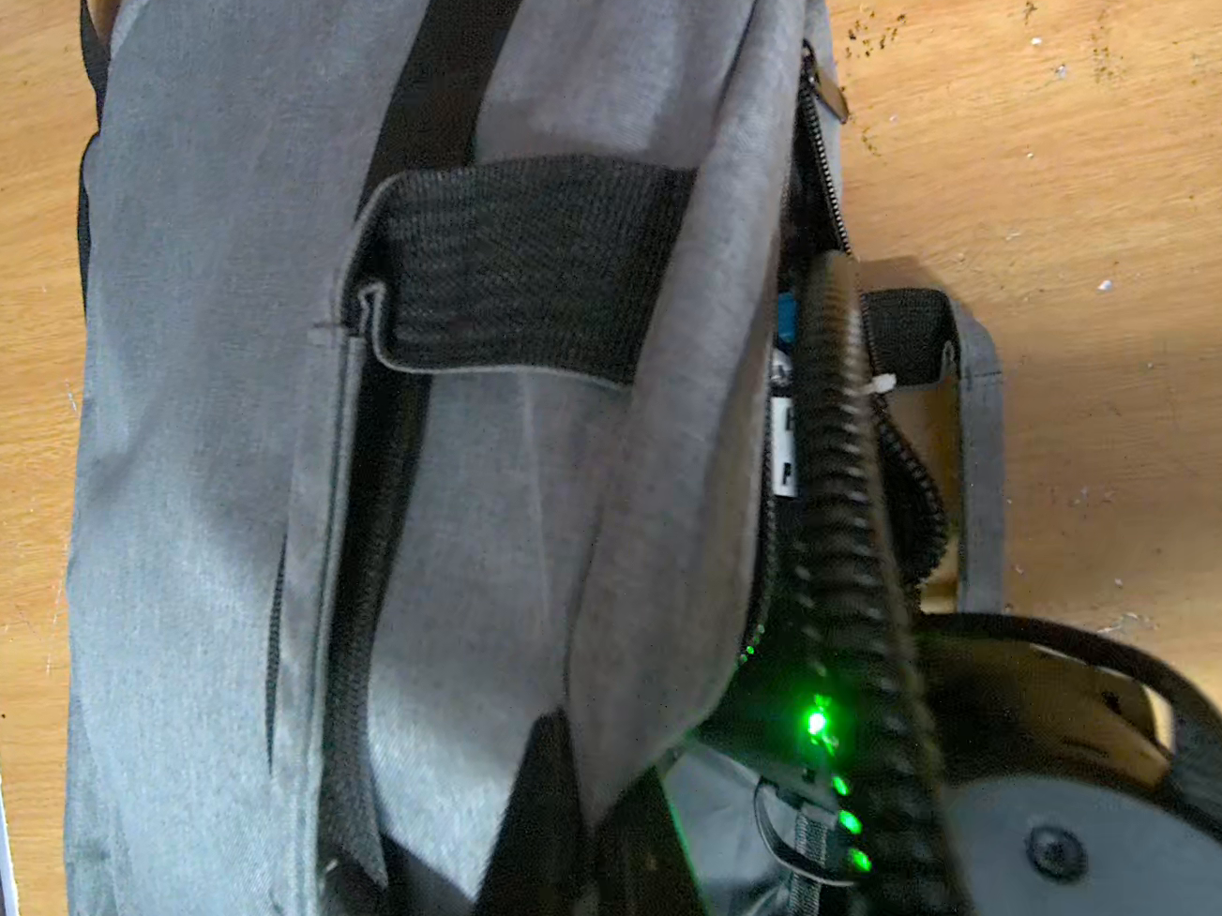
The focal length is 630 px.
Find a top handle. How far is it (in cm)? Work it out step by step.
Pixel: (521, 260)
Endpoints: (510, 368), (524, 160)
Size in pixels = √((524 - 510)² + (368 - 160)²) = 208 px
Real size ≈ 3.3 cm
Distance from the camera = focal length × real size / size in pixels = 630 × 3.3 / 208 = 10.0 cm
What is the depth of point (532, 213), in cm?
10.6
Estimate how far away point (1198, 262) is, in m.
0.231
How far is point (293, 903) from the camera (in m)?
0.132
